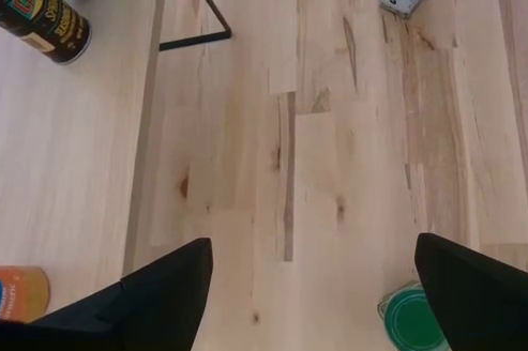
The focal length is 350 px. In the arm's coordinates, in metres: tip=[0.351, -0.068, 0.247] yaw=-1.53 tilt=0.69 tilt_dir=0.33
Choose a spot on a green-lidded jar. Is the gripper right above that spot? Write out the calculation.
Green-lidded jar: at (416, 322)
Spot straight below the gripper: (354, 289)
Error right in the image ≈ 0.043 m
Error up in the image ≈ -0.027 m
Image right, in the arm's axes = (cos(yaw), sin(yaw)) = (cos(-1.53), sin(-1.53)) = (0.041, -0.999)
Image up, in the arm's axes = (-sin(yaw), cos(yaw)) = (0.999, 0.041)
Move = error right × image right + error up × image up = 0.043 × (0.041, -0.999) + (-0.027) × (0.999, 0.041) = (-0.025, -0.044) m
Target = tip + move = (0.351, -0.068) + (-0.025, -0.044) = (0.326, -0.112) m
Distance to move = √((-0.025)² + (-0.044)²) = 0.051 m
Lined up (within 0.02 m)? 0.051 ≥ 0.02, so no
